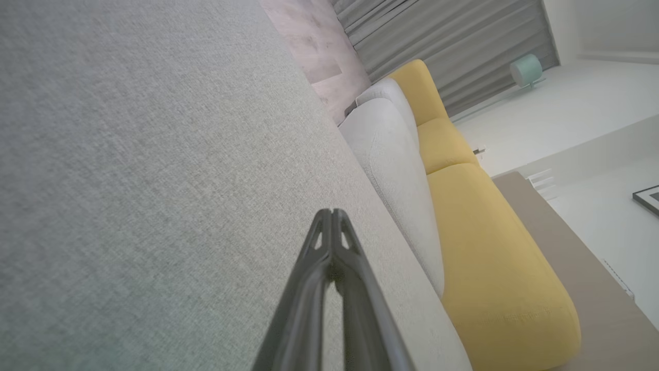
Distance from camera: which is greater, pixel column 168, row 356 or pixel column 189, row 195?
pixel column 189, row 195
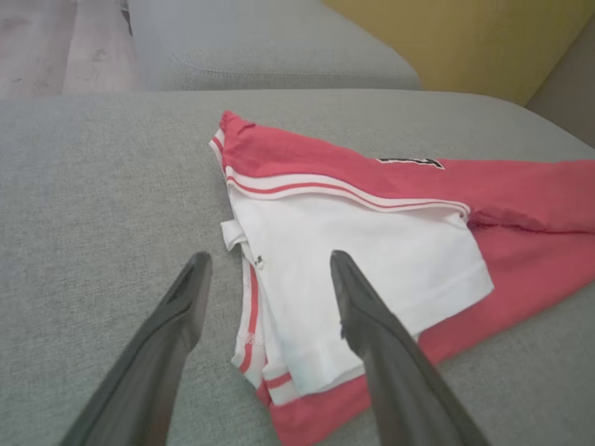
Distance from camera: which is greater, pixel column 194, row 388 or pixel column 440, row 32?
pixel column 440, row 32
